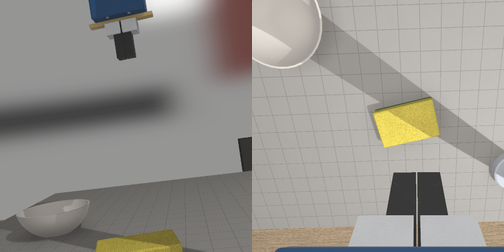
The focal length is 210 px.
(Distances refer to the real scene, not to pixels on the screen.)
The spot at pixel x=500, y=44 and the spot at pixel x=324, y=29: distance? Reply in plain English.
Best guess: 308 millimetres.
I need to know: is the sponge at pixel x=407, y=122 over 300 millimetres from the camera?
yes
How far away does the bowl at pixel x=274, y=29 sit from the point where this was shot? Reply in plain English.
That's 398 millimetres.
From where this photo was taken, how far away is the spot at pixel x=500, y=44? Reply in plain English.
Around 347 millimetres.
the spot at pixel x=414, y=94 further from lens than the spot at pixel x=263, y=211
no
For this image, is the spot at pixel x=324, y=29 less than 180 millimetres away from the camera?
no
